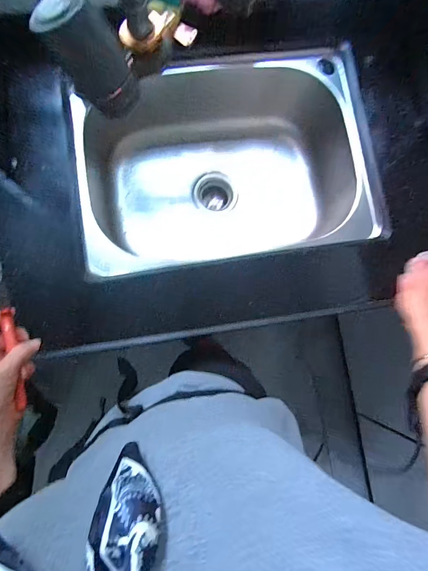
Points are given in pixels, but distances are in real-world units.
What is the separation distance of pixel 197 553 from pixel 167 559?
16mm

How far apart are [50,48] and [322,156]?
0.579 m

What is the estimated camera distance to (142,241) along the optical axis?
2.605 ft

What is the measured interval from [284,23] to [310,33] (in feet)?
0.190

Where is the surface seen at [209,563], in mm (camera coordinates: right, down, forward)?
(-2, 136, 164)

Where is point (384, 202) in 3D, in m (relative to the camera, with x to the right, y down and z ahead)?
(0.331, -0.161, 0.651)

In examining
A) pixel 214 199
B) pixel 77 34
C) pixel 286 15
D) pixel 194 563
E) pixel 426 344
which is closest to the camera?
pixel 194 563

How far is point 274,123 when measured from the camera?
0.812m

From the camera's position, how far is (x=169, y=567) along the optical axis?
0.550 feet

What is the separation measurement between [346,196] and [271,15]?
38.6 centimetres

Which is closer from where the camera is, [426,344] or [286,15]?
[426,344]

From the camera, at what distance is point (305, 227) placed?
2.884 ft

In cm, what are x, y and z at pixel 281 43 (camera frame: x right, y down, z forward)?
(14.0, -50.5, 69.9)

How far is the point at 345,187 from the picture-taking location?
70.5cm

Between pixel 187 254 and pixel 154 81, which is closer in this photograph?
pixel 154 81

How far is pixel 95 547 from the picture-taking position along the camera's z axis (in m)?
0.168

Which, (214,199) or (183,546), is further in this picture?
(214,199)

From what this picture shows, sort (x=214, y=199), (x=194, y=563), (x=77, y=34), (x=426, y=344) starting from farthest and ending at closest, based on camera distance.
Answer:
(x=214, y=199) > (x=77, y=34) > (x=426, y=344) > (x=194, y=563)

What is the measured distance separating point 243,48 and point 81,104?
1.164ft

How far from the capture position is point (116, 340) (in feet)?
1.852

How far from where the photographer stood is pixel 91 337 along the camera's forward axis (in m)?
0.557

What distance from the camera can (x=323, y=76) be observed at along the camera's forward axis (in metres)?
0.697

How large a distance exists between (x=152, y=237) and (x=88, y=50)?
376mm
